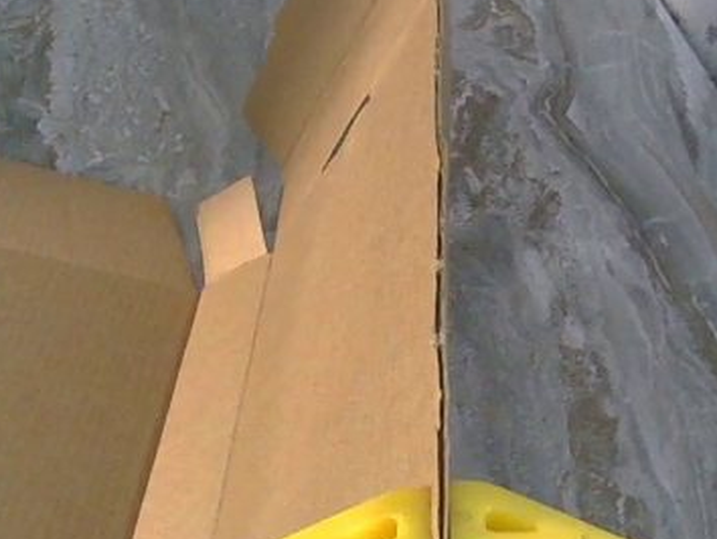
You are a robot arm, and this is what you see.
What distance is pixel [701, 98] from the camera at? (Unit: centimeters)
Roughly 48.4 centimeters.
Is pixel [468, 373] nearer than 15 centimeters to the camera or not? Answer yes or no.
No.
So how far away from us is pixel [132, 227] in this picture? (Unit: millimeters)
Roughly 346 millimeters.
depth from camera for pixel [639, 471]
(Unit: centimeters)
Roughly 36.3 centimeters.
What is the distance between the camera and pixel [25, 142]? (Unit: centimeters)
Roughly 35.5 centimeters.
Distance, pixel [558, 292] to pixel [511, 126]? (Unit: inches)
Roughly 3.9 inches.
